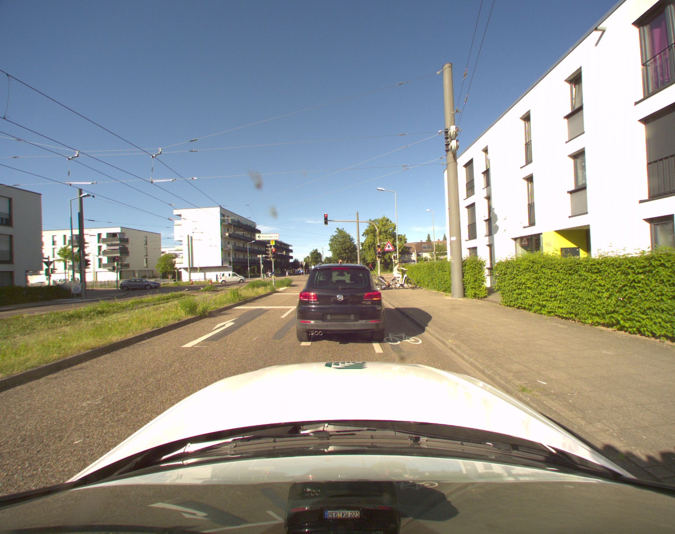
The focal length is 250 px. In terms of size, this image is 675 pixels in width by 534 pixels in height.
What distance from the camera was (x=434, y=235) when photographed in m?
31.4

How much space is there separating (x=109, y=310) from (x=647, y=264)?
16170 mm

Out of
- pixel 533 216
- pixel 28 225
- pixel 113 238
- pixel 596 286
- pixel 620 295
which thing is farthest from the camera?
pixel 113 238

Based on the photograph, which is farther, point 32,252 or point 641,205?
point 32,252

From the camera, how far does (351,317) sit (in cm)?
477

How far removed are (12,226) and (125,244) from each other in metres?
47.4

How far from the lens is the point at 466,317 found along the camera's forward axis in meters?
6.81

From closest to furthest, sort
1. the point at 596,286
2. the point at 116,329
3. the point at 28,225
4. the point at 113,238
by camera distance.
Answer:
the point at 596,286 → the point at 116,329 → the point at 28,225 → the point at 113,238

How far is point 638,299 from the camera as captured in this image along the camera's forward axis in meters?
4.50

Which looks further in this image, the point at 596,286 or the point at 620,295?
the point at 596,286

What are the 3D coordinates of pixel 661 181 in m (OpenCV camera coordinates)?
(8.84, -2.29, 6.99)

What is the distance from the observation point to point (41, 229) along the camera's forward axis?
2207cm

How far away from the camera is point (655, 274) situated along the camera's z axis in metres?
4.22

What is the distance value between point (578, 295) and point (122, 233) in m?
80.2

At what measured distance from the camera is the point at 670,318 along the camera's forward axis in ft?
13.3

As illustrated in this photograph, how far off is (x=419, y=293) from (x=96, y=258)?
76.9 m

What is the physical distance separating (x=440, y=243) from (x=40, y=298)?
64.6 m

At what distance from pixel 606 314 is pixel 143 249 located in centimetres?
8347

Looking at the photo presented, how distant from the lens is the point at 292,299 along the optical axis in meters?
12.8

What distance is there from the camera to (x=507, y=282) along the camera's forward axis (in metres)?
7.92

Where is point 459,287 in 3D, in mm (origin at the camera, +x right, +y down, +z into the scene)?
(4954, 930, 10637)

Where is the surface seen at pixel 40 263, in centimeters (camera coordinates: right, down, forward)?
(-2618, -19, 2192)
